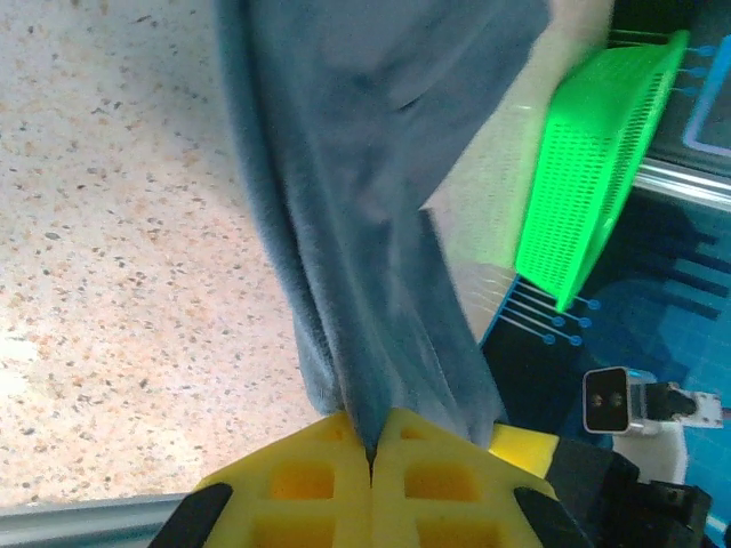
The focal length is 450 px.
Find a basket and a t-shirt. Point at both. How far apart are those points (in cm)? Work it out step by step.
Basket: pixel (583, 171), depth ≈ 53.6 cm
T-shirt: pixel (377, 206), depth ≈ 27.6 cm
Gap across the image ≈ 26.9 cm
Depth gap = 53.6 - 27.6 = 26.0 cm
Total distance = √(gap across the image² + depth gap²) = √(26.9² + 26.0²) = 37.4 cm
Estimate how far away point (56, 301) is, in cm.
16.7
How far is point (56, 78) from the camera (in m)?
0.139
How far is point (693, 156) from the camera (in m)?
0.743
